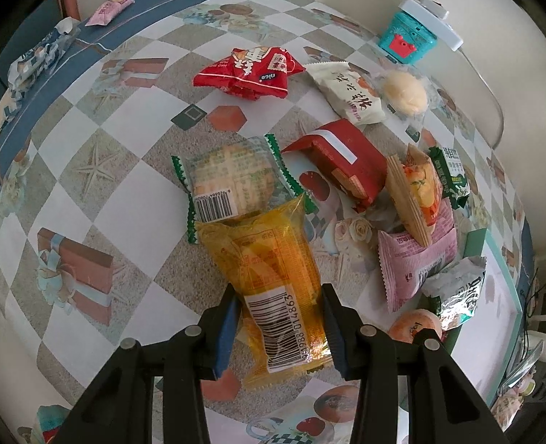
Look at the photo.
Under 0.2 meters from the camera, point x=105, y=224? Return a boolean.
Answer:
True
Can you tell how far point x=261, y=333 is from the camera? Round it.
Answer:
0.10 meters
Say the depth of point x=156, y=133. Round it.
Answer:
0.15 meters
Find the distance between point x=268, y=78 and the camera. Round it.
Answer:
0.14 meters
